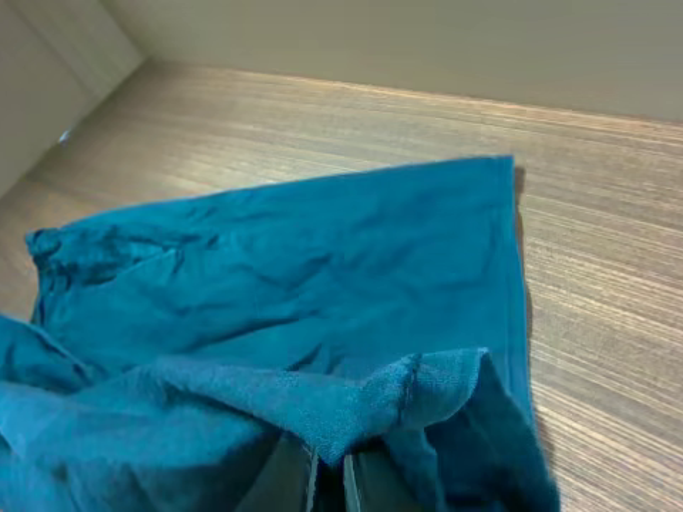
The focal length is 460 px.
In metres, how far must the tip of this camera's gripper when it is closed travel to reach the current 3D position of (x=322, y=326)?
0.25

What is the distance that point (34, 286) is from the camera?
0.53 meters

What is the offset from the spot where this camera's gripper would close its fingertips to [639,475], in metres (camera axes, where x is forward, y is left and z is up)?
(0.142, -0.154, -0.079)

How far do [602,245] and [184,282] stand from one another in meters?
0.33

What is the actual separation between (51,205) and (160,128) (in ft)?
0.59

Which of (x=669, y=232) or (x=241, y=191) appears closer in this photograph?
(x=669, y=232)

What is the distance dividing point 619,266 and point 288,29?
16.07 inches

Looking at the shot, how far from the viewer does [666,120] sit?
1.131 ft

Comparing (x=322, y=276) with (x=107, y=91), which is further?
(x=107, y=91)

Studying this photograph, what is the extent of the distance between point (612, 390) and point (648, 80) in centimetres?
22.1

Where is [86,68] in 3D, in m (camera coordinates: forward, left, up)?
(0.728, 0.407, 0.299)

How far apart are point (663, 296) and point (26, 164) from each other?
2.715 feet

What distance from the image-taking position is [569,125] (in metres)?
0.38

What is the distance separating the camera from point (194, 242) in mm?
437

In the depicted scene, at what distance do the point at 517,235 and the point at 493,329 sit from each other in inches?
3.12

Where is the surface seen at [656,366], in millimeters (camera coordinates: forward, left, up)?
(261, -179, -63)

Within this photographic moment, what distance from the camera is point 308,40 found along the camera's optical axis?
504mm

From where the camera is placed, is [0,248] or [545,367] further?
[0,248]

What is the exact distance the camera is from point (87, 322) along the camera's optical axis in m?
0.43

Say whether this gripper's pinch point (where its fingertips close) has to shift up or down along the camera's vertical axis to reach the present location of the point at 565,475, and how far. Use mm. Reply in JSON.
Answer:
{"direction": "down", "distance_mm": 84}

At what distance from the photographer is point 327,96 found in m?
0.53

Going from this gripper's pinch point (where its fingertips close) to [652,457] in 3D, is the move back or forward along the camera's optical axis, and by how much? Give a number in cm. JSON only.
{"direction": "forward", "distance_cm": 14.4}

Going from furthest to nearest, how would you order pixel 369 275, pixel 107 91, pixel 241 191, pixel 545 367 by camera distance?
pixel 107 91 > pixel 241 191 > pixel 369 275 > pixel 545 367

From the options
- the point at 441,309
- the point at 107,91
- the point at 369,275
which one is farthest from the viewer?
the point at 107,91

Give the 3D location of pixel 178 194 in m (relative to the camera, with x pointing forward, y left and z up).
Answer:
(0.525, 0.186, 0.071)

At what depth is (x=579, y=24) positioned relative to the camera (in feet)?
1.05

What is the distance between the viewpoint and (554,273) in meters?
0.31
